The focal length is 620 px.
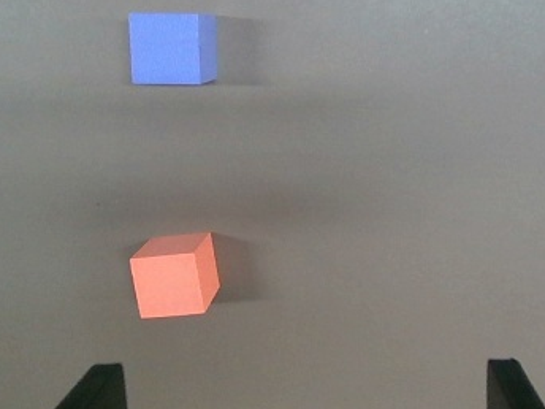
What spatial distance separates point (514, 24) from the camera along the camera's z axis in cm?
52.8

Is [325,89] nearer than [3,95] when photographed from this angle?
Yes

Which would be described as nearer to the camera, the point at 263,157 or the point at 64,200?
the point at 263,157

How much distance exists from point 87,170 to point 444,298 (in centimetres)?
38.1

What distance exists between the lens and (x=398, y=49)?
55.2cm

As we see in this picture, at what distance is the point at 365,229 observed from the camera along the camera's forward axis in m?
0.610

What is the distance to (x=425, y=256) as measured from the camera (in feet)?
1.997

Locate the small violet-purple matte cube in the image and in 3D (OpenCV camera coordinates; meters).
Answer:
(173, 51), at (-0.083, -0.130, 0.523)

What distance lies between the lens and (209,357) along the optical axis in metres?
0.680

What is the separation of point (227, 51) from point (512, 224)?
324 mm

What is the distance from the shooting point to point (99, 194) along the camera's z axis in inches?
25.30

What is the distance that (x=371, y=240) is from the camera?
612mm

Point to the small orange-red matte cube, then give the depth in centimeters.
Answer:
(176, 276), 58.8 centimeters

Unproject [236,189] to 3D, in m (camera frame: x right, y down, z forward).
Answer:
(-0.034, -0.016, 0.618)

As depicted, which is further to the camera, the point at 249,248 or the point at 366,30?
the point at 249,248

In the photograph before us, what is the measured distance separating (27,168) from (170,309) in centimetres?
20.7

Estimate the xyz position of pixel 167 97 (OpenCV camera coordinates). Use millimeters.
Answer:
(-100, -104, 601)

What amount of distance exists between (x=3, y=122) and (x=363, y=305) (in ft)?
1.323

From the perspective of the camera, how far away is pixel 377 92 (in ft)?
1.861
